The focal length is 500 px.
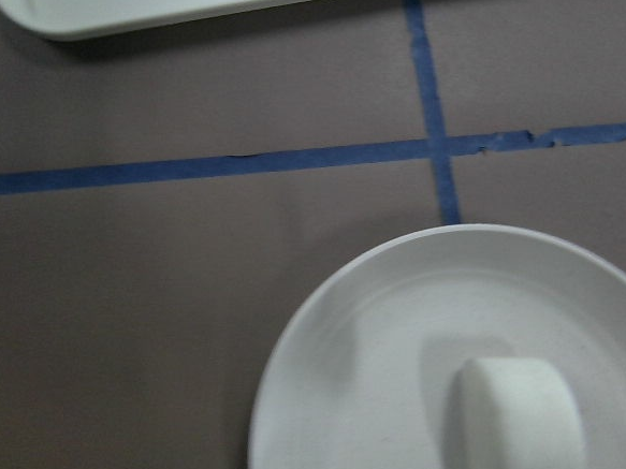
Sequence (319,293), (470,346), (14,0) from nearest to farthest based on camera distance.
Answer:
(319,293) → (470,346) → (14,0)

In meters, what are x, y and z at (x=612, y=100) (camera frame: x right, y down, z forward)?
(0.157, -0.070, 0.259)

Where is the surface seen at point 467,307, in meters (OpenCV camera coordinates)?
(0.072, 0.034, 0.232)

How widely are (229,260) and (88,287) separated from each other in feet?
0.216

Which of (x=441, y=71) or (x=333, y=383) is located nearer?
(x=333, y=383)

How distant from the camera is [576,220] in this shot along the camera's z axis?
0.808 feet

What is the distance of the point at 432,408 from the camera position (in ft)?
0.738

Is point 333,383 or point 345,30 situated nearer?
point 333,383

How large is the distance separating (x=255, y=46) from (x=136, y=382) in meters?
0.174

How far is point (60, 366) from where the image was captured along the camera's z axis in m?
0.228

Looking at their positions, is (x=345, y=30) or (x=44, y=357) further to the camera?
(x=345, y=30)

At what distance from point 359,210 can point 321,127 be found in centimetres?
4.7

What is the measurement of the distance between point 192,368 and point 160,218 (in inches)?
2.85

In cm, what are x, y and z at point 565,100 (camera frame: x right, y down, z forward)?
(13.1, -7.0, 25.8)

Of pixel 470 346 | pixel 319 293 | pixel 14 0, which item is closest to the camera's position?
pixel 319 293

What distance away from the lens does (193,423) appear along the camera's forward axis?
225mm

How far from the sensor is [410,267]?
0.223 meters

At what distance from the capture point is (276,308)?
0.235 meters

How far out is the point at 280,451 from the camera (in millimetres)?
209

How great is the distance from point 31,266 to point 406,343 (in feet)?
0.584

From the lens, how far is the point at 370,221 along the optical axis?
24.3 centimetres

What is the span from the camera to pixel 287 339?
0.674ft
